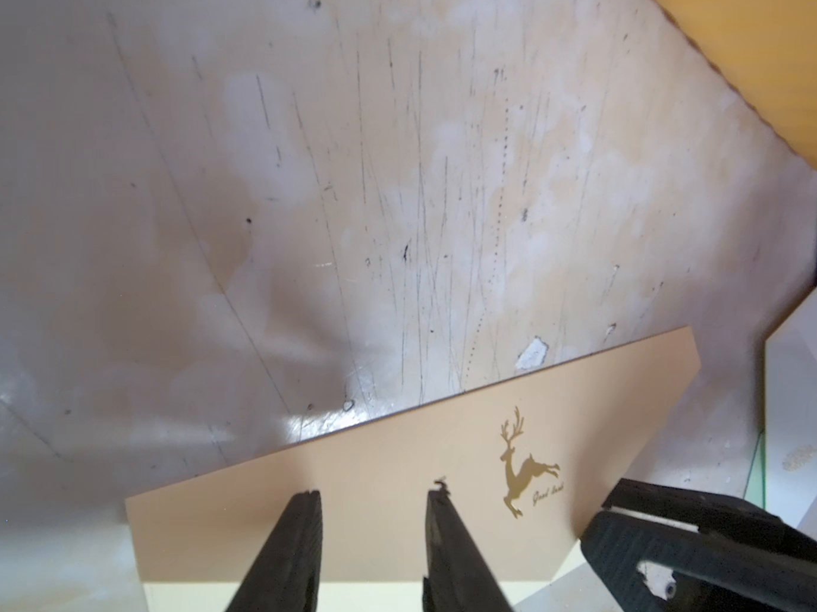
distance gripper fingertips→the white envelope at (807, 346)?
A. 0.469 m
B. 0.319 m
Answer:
B. 0.319 m
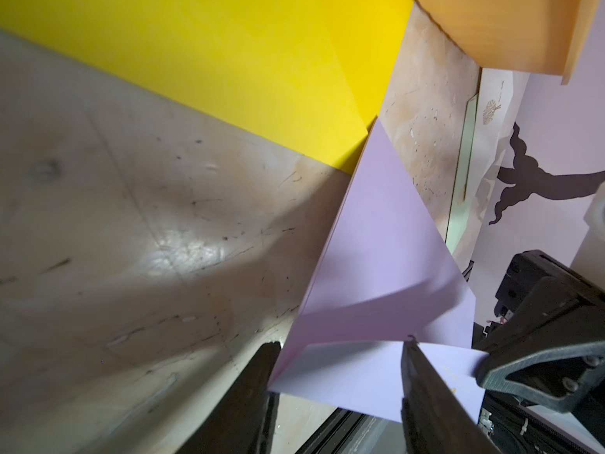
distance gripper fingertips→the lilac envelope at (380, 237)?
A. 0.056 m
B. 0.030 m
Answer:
A. 0.056 m
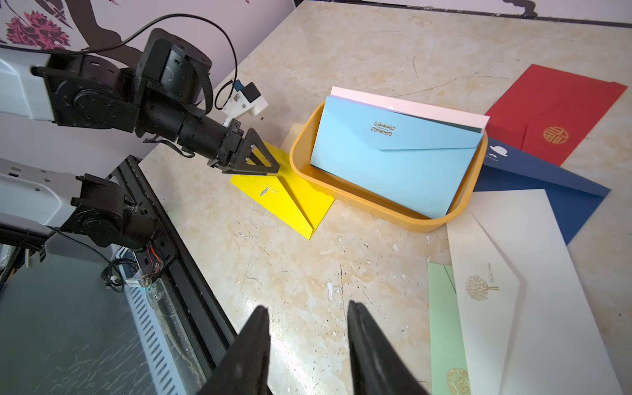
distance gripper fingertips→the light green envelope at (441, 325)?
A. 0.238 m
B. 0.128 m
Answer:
A. 0.238 m
